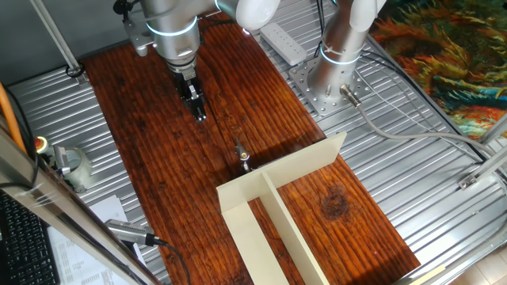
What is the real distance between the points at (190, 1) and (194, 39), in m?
0.100
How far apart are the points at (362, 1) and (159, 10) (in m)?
0.509
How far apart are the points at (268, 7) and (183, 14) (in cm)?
16.0
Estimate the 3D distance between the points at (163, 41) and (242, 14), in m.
0.182
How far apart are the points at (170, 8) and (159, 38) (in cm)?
8.8
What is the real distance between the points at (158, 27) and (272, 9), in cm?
22.0
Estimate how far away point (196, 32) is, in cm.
75.5
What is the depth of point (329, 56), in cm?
110.3
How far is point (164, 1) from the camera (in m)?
0.641
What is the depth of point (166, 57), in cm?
76.6
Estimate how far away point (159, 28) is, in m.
0.696
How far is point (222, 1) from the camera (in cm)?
66.6
